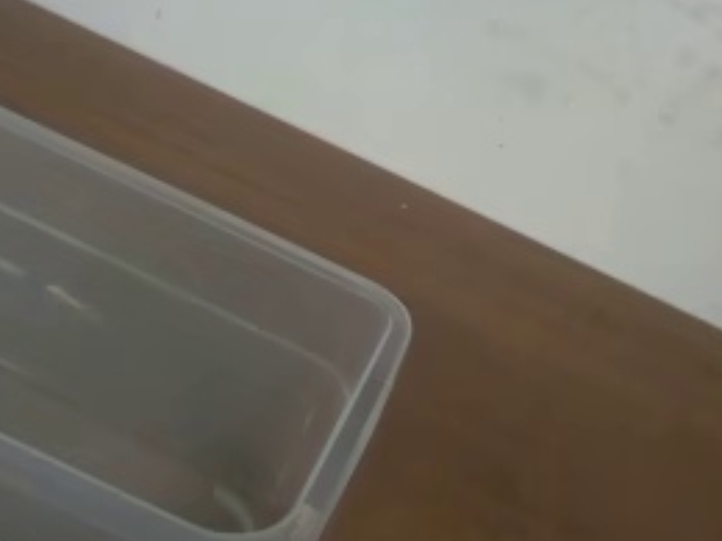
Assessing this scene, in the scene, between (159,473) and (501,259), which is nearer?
(159,473)

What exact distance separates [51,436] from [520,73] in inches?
15.47

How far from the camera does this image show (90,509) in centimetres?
19.3

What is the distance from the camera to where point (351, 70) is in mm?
627

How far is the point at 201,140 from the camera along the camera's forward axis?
0.581 metres

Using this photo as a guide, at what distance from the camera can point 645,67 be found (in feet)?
1.874

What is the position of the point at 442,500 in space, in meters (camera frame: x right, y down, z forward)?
(0.034, 0.096, 0.376)

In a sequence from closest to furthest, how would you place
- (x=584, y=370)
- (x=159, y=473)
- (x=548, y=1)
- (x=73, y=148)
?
1. (x=73, y=148)
2. (x=159, y=473)
3. (x=584, y=370)
4. (x=548, y=1)

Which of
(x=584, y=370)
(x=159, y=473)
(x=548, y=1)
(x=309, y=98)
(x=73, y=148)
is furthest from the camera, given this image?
(x=309, y=98)

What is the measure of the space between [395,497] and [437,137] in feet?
1.058

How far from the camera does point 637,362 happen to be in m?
0.539

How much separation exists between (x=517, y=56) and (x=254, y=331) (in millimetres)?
354

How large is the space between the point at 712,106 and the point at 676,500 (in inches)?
10.44

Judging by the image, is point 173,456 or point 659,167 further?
point 659,167

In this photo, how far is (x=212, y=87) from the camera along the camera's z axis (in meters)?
0.662

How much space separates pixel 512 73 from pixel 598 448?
26.5 centimetres

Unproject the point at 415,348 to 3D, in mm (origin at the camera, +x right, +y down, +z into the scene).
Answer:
(28, 40, 467)

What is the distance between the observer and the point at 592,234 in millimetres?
626

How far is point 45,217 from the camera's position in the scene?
0.315 m

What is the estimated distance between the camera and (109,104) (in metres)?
0.582

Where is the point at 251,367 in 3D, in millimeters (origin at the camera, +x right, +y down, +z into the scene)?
(-38, 34, 316)

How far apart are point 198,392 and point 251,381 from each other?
2.3 cm

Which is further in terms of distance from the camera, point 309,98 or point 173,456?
point 309,98
